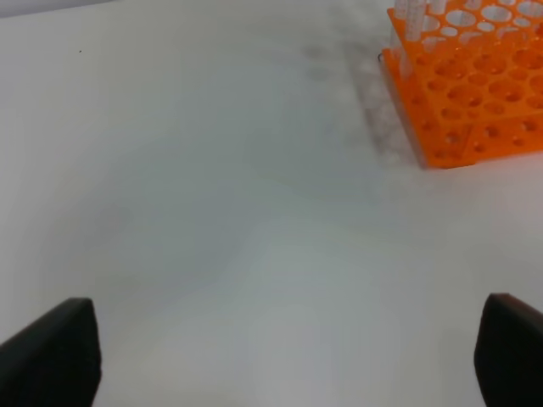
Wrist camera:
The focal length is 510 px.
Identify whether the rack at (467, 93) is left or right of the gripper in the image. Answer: Right, judging by the image.
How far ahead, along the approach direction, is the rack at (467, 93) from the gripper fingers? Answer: Approximately 0.314 m.
